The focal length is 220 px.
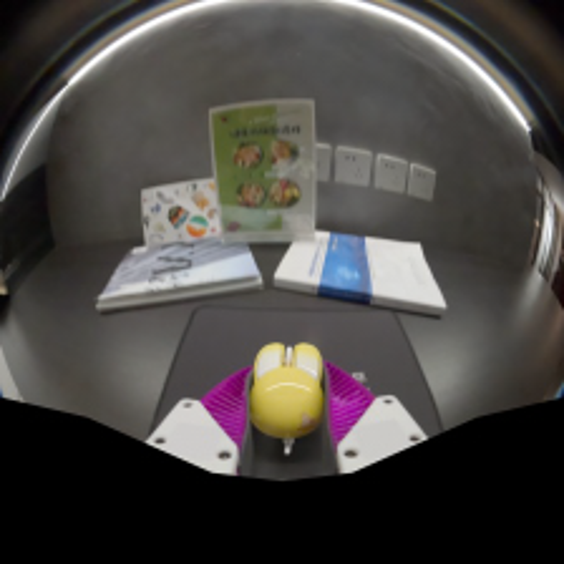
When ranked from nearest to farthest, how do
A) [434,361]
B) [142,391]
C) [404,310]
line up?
[142,391] < [434,361] < [404,310]

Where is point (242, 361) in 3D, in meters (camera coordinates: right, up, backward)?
(-0.044, -0.089, -0.231)

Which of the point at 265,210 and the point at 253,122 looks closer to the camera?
the point at 253,122

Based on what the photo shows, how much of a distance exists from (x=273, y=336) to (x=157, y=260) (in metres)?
0.308

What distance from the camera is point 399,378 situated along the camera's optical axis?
0.208 metres

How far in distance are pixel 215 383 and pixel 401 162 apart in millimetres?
592

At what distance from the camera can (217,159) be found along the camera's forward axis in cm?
39.0

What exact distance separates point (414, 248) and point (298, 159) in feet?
1.061

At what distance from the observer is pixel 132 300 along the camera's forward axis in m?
0.295

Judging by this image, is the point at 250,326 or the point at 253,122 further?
the point at 253,122

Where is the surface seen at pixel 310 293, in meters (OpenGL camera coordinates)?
(0.045, -0.019, -0.346)

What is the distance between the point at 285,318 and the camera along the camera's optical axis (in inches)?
11.63

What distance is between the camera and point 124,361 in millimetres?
210

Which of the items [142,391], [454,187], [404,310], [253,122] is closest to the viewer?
[142,391]

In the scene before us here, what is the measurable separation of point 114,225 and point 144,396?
59.6cm

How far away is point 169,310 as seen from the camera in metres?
0.300

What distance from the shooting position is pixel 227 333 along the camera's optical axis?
26.7cm

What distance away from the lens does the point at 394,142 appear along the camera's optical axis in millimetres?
410

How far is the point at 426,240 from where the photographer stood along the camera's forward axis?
1.801 feet

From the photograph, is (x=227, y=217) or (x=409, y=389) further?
(x=227, y=217)

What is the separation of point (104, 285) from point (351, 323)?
1.526 feet

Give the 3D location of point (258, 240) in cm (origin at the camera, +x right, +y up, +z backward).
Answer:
(-5.4, 9.1, -48.3)
